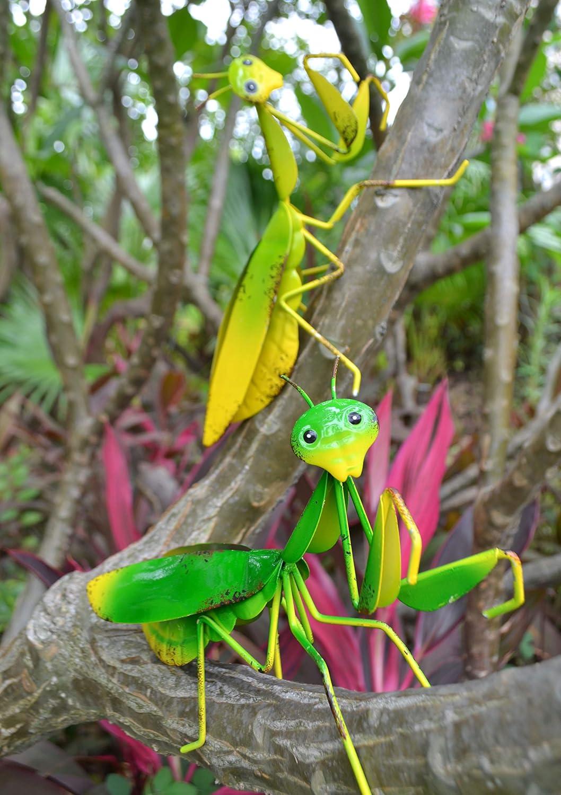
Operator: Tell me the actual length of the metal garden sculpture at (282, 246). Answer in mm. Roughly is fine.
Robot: Approximately 300 mm.
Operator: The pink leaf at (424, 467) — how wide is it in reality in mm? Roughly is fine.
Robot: Just about 57 mm.
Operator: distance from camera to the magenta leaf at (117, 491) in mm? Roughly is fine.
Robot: It's roughly 933 mm from the lens.
